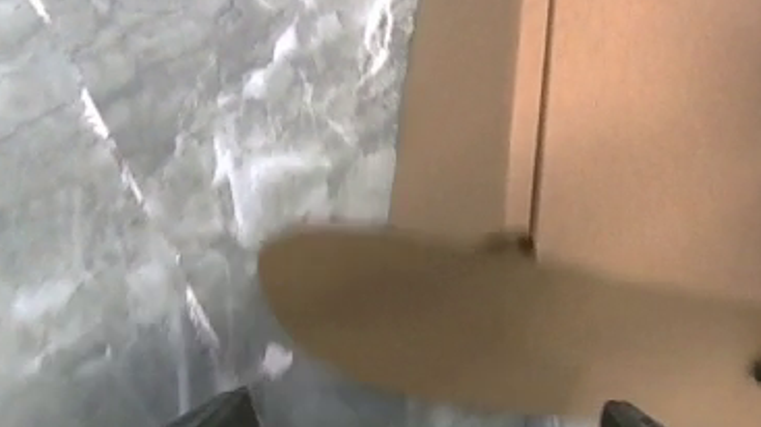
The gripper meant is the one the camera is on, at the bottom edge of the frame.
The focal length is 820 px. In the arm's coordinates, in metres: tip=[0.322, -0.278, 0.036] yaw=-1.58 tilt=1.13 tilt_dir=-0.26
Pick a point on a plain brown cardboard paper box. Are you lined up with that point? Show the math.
Plain brown cardboard paper box: at (751, 154)
Spot straight below the gripper: (379, 422)
Error right in the picture ≈ 0.050 m
Error up in the picture ≈ 0.048 m
Picture right, in the arm's axes = (cos(yaw), sin(yaw)) = (cos(-1.58), sin(-1.58)) = (-0.009, -1.000)
Picture up, in the arm's axes = (-sin(yaw), cos(yaw)) = (1.000, -0.009)
Move = error right × picture right + error up × picture up = 0.050 × (-0.009, -1.000) + 0.048 × (1.000, -0.009) = (0.048, -0.050) m
New position = tip + move = (0.322, -0.278) + (0.048, -0.050) = (0.370, -0.328) m
Distance to move = √(0.048² + (-0.050)²) = 0.069 m
Lined up (within 0.02 m)? 0.069 ≥ 0.02, so no
